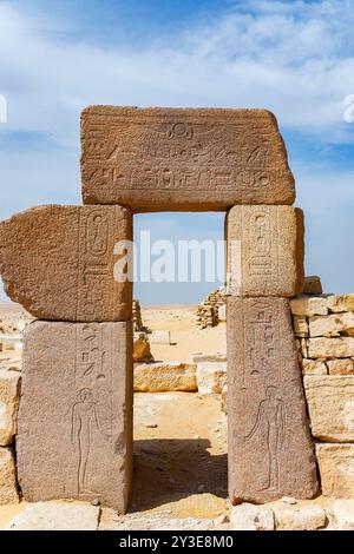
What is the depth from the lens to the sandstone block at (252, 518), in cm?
409.0
